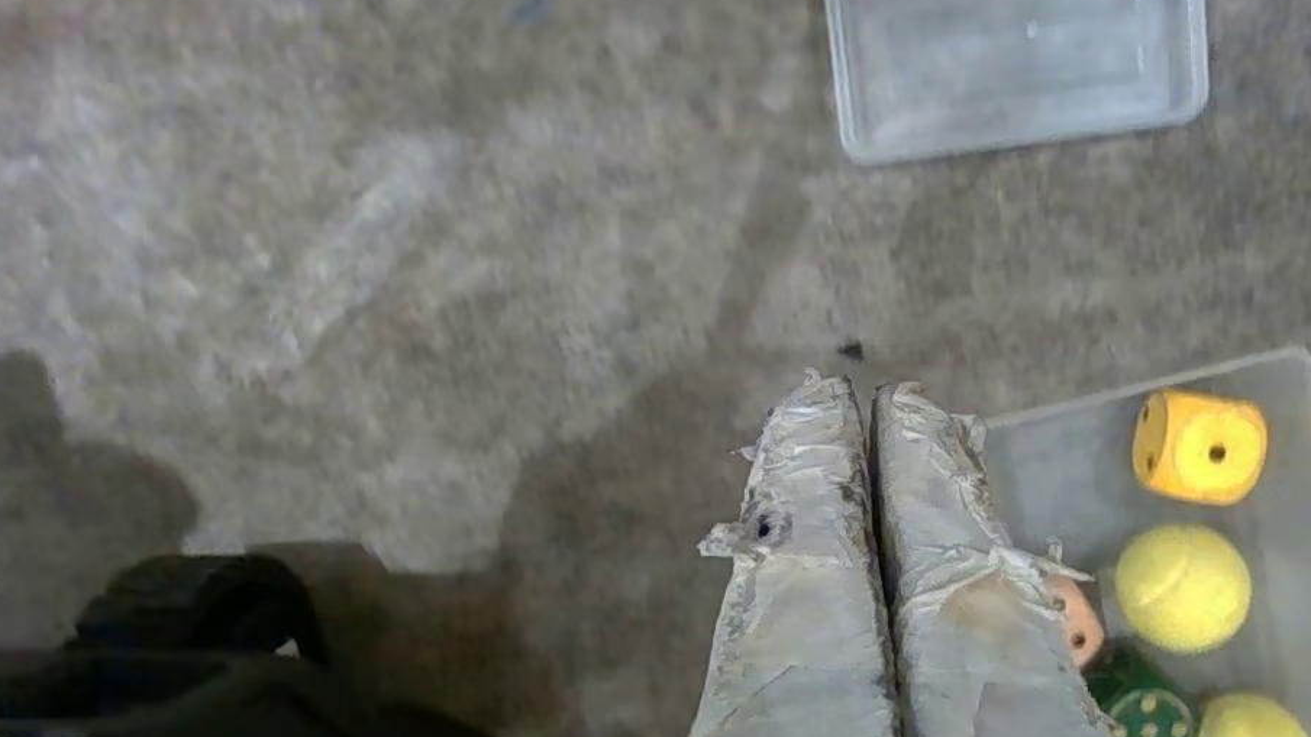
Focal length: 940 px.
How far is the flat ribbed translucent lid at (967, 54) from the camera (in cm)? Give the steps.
Physical size ≈ 19.1 cm
Opposite edges: (832, 54), (1207, 54)
Size in pixels = 1207 − 832 = 375 px
Depth = focal length × physical size / size in pixels = 940 × 19.1 / 375 = 47.9 cm
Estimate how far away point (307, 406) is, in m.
0.528
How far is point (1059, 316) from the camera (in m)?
0.497
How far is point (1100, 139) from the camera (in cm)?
48.2
